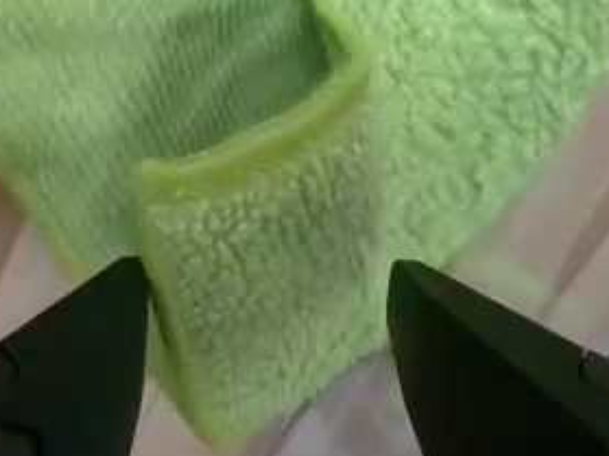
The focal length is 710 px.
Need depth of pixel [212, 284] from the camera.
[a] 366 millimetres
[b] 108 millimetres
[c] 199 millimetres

[b] 108 millimetres

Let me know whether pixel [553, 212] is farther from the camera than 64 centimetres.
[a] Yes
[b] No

[b] No

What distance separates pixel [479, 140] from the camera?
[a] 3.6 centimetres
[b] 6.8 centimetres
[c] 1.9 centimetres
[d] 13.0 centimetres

[d] 13.0 centimetres

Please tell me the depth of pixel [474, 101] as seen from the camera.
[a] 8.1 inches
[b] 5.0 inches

[b] 5.0 inches

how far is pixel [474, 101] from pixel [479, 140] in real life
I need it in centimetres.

0.7 centimetres

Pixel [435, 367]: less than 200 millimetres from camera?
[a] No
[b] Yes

[b] Yes

